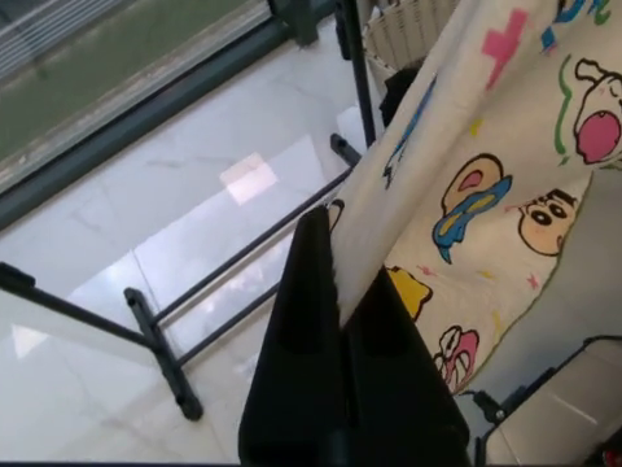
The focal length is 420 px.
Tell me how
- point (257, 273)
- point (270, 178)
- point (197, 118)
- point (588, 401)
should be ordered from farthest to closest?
point (197, 118) → point (270, 178) → point (257, 273) → point (588, 401)

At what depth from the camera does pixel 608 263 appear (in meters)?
0.960

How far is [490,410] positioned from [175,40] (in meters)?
1.324

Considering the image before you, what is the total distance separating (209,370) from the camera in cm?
100.7

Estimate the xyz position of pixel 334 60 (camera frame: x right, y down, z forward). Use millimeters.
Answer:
(77, -569, 1393)

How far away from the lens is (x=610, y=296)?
930 millimetres

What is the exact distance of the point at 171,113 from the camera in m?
1.405

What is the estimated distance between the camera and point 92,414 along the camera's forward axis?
1005 mm

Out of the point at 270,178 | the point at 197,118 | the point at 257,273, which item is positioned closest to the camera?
the point at 257,273

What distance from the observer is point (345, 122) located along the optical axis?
1.272 meters

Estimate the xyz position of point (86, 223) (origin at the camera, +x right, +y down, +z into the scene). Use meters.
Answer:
(-0.706, -0.030, 1.281)

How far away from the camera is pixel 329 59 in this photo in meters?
1.402

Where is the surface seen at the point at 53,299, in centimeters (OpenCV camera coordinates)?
(-45.2, 11.5, 71.2)

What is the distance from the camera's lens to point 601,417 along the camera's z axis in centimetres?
62.9

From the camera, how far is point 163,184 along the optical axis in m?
1.295

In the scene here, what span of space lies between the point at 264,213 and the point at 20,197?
833 mm

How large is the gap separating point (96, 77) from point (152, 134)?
237mm

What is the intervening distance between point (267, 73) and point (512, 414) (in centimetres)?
121.7

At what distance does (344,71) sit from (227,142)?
438 millimetres

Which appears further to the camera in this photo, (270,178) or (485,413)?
(270,178)

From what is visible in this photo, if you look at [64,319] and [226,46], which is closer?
[64,319]

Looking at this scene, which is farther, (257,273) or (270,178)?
(270,178)

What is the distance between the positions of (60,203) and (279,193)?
0.746m
